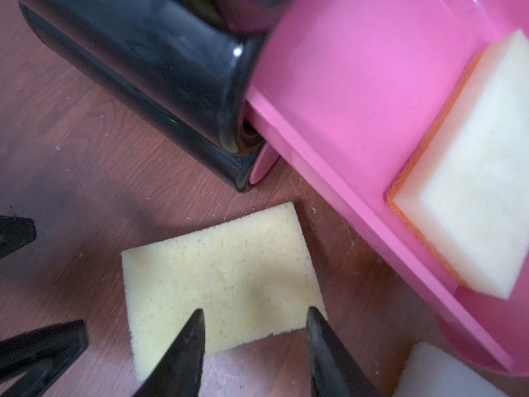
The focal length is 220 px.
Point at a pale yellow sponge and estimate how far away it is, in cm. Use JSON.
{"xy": [236, 269], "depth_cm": 13.9}
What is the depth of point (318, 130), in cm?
10.6
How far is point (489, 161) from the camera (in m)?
0.11
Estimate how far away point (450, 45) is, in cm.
13.3
